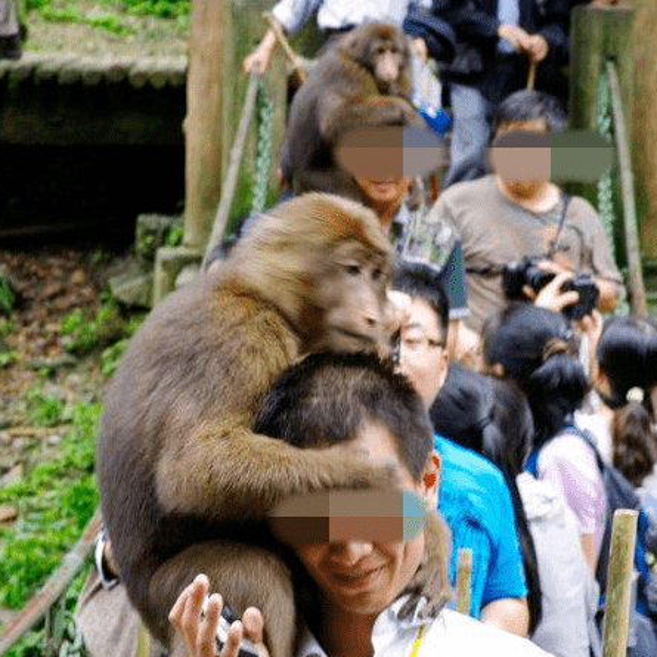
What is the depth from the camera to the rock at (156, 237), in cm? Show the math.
Edge pixels: (135, 229), (180, 229)
True size across the view ≈ 25.1 cm
Apparent size = 180 − 135 = 45 px
Focal length ≈ 1570 px
Distance = focal length × true size ÷ apparent size = 1570 × 25.1 ÷ 45 = 875.7 cm
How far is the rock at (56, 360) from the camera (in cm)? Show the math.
Edge pixels: (31, 366), (76, 358)
True size across the view ≈ 26.0 cm
Apparent size = √((76 − 31)² + (366 − 358)²) = 46 px
Distance = focal length × true size ÷ apparent size = 1570 × 26.0 ÷ 46 = 887.4 cm
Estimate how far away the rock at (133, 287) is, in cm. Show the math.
Edge pixels: (108, 284), (152, 284)
True size across the view ≈ 24.3 cm
Apparent size = 152 − 108 = 44 px
Distance = focal length × true size ÷ apparent size = 1570 × 24.3 ÷ 44 = 867.1 cm
